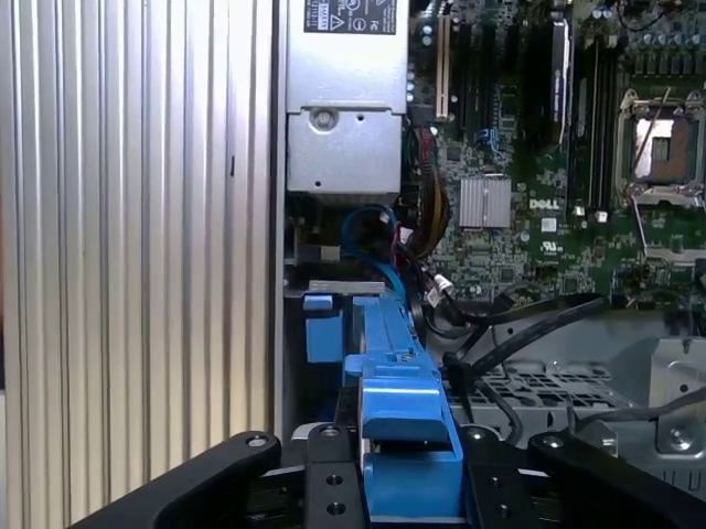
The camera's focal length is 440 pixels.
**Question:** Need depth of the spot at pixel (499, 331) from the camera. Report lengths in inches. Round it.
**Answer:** Approximately 15 in

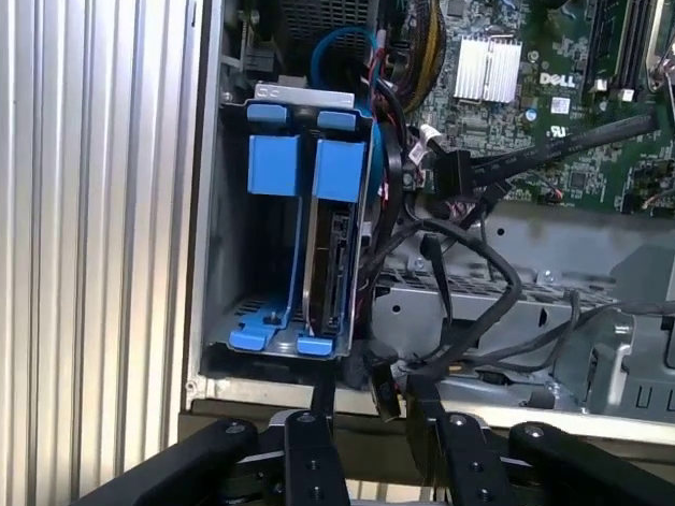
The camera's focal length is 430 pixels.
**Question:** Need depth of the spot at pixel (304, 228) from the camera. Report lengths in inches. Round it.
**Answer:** Approximately 9 in

